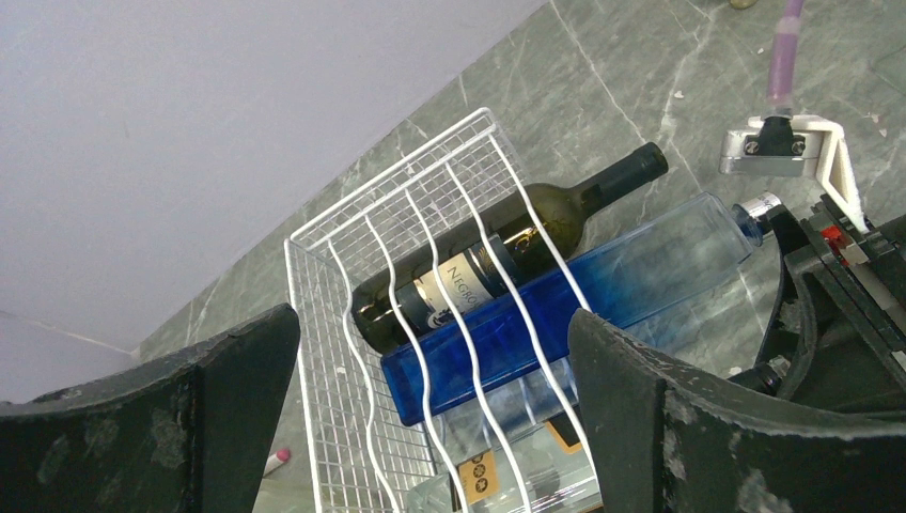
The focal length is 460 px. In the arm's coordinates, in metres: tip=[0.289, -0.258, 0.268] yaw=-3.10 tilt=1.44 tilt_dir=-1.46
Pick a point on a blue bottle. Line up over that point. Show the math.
Blue bottle: pixel (631, 282)
Going straight down, the gripper lands at: (597, 440)
Error right in the picture ≈ 0.051 m
Error up in the picture ≈ 0.089 m
Picture right, in the arm's axes = (cos(yaw), sin(yaw)) = (cos(-3.10), sin(-3.10)) = (-0.999, -0.042)
Picture up, in the arm's axes = (-sin(yaw), cos(yaw)) = (0.042, -0.999)
Move = error right × picture right + error up × picture up = 0.051 × (-0.999, -0.042) + 0.089 × (0.042, -0.999) = (-0.047, -0.091) m
Target = tip + move = (0.289, -0.258) + (-0.047, -0.091) = (0.242, -0.349) m
Length of the move = √((-0.047)² + (-0.091)²) = 0.102 m
Lined up before the move (within 0.02 m)? 0.102 ≥ 0.02, so no
